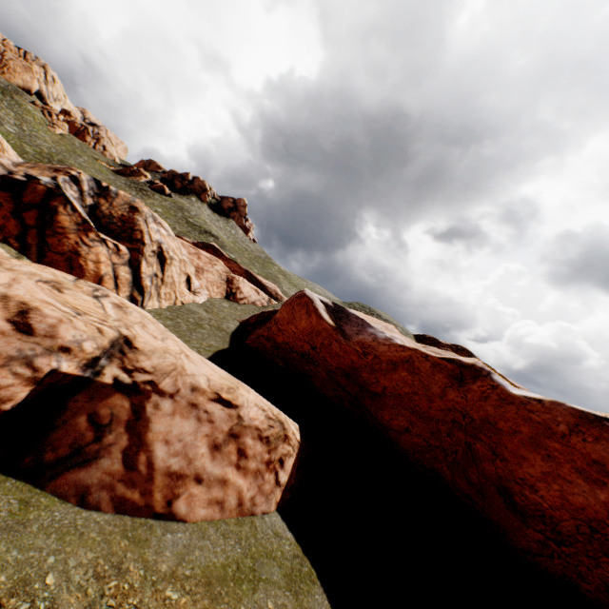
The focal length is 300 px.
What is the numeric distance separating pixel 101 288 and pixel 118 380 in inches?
193

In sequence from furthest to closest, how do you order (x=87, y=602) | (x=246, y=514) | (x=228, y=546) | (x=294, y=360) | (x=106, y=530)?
(x=294, y=360), (x=246, y=514), (x=228, y=546), (x=106, y=530), (x=87, y=602)

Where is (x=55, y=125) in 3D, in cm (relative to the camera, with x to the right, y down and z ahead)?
(-4640, -3345, 5678)

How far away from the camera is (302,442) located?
1226cm

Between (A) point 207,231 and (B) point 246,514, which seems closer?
(B) point 246,514

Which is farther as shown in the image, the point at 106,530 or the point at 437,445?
the point at 437,445

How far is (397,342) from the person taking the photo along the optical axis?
16.2 meters

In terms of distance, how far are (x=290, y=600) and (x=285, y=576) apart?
558mm

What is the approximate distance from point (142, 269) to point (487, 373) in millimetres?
19826

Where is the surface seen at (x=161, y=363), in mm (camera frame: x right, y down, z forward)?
(-4637, 1926, 9859)

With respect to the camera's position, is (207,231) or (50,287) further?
(207,231)

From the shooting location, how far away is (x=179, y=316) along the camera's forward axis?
824 inches

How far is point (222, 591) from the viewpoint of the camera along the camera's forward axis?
23.3ft

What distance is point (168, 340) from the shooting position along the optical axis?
11320 millimetres

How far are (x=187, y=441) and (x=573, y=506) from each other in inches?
575

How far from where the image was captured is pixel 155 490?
321 inches

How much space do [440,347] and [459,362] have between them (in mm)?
49967

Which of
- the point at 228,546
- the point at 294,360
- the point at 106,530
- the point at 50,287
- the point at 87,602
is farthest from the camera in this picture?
the point at 294,360

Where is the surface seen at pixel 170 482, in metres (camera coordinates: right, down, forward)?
(-3.69, 4.93, 8.41)

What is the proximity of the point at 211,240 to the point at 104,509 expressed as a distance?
47.4 metres

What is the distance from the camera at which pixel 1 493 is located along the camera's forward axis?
6.59 meters

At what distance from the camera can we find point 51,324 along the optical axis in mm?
7805

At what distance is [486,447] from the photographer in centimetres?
1399
